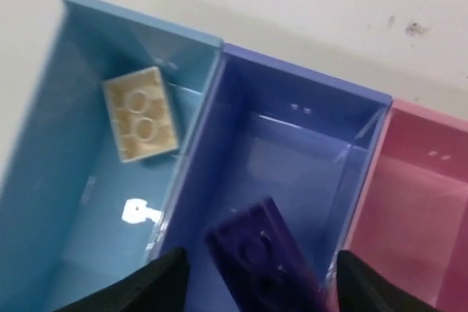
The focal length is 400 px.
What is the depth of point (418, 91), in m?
0.238
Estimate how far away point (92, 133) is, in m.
0.226
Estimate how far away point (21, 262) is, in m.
0.200
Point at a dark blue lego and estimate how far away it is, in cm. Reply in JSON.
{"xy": [270, 281], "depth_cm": 13.9}
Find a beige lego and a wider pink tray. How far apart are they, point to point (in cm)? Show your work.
Beige lego: pixel (135, 96), depth: about 21.8 cm
Wider pink tray: pixel (450, 223), depth: about 23.0 cm
Gap in the image plane: about 18.9 cm
Depth gap = 23.0 - 21.8 = 1.2 cm
Total distance = sqrt(gap in the image plane^2 + depth gap^2) = sqrt(18.9^2 + 1.2^2) = 18.9 cm
